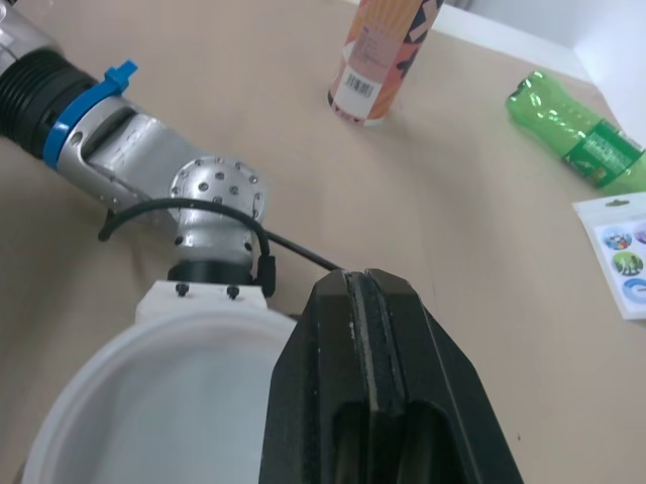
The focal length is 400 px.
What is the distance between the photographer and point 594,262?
1.341 ft

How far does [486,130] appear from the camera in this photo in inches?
18.81

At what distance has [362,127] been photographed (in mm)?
410

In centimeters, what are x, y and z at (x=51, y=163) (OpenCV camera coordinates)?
(-14.8, -4.3, 21.5)

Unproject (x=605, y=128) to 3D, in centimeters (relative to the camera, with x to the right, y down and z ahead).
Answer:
(33.0, -13.4, 46.3)

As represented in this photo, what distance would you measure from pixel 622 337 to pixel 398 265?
227mm

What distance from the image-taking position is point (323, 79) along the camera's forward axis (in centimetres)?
43.6

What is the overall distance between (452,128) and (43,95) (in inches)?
15.43

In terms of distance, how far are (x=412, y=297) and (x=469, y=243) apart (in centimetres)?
31.7

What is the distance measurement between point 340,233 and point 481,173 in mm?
200

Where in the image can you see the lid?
(151, 402)

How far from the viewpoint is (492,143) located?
46.7 cm

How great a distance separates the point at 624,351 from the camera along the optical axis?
0.354 meters

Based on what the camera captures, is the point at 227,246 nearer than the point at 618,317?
Yes

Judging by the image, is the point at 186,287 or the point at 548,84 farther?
the point at 548,84

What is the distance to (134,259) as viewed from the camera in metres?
0.267

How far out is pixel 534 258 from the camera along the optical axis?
15.16 inches

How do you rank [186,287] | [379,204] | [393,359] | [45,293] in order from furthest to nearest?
[379,204]
[45,293]
[186,287]
[393,359]
